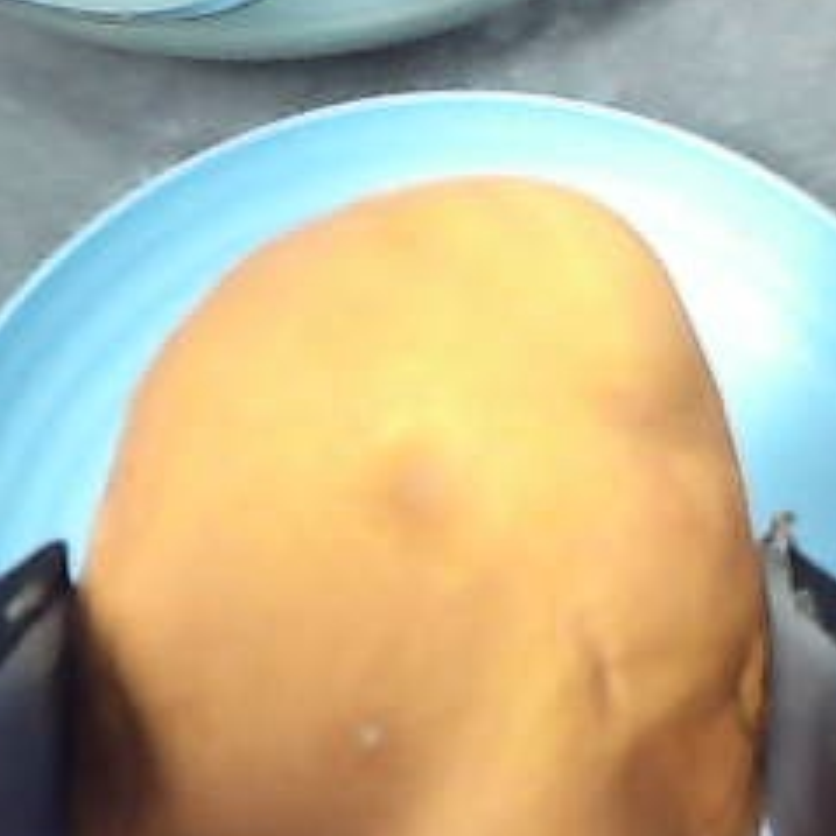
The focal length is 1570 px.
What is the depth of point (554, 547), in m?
0.105
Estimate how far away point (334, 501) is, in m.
0.107
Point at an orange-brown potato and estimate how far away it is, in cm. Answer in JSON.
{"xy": [424, 585], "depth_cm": 10.4}
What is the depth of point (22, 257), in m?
0.324
